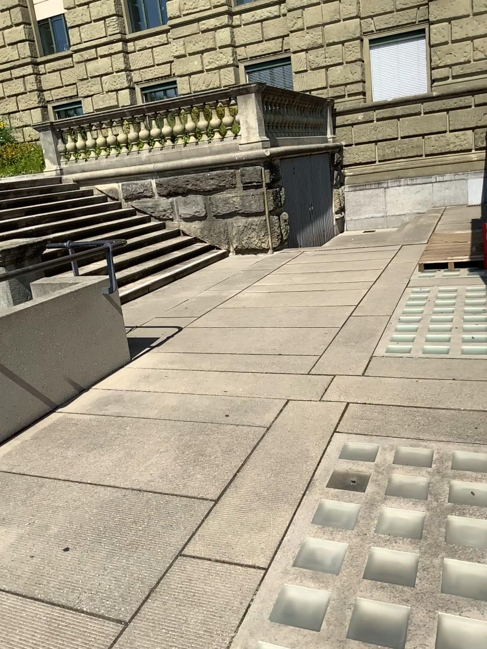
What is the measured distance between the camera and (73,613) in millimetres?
1978

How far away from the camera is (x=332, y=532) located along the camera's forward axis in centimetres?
221

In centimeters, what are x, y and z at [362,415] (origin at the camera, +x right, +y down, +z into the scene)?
(71, 58, 319)

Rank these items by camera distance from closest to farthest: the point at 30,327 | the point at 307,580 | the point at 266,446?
1. the point at 307,580
2. the point at 266,446
3. the point at 30,327

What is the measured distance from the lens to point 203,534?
2324mm

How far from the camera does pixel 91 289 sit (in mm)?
4383

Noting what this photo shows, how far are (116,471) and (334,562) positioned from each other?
136 centimetres

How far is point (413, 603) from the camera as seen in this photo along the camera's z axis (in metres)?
1.84

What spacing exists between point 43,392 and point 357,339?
2475 millimetres

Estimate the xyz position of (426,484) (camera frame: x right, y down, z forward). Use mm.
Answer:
(832, 755, 2443)

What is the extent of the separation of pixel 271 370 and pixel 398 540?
2044 mm

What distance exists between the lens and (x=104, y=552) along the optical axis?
7.50 feet

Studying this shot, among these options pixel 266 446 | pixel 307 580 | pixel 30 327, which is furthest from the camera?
pixel 30 327

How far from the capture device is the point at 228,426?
3.29 meters

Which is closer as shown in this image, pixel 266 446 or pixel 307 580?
pixel 307 580

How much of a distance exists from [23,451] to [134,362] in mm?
1421

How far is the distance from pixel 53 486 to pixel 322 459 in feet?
4.66

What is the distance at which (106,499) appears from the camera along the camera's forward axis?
2.68 meters

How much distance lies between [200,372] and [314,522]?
206cm

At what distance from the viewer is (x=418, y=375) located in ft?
12.1

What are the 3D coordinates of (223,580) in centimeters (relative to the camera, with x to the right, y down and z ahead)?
(-7, 99, 204)
